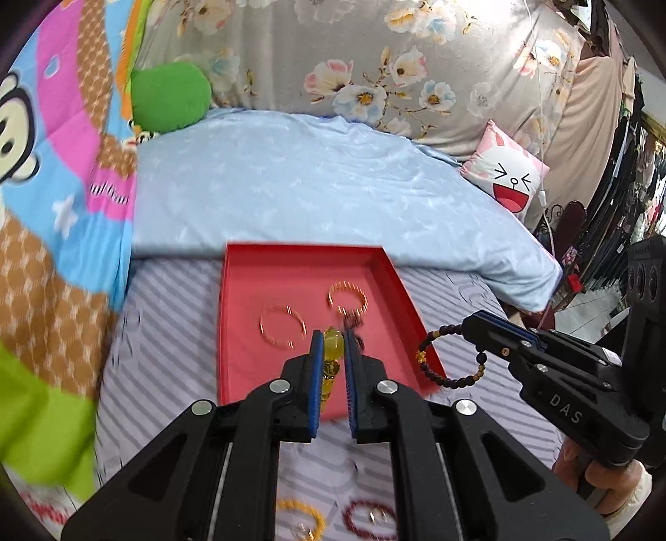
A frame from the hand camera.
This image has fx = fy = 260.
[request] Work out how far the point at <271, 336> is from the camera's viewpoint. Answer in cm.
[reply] about 30.0 centimeters
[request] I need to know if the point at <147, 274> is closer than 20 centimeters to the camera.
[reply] no
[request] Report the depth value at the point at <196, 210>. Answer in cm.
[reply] about 37.1 centimeters
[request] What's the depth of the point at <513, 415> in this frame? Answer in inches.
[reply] about 10.7 inches
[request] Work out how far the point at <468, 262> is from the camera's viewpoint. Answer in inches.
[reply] about 19.1 inches
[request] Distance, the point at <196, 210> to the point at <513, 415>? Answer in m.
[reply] about 0.601 meters
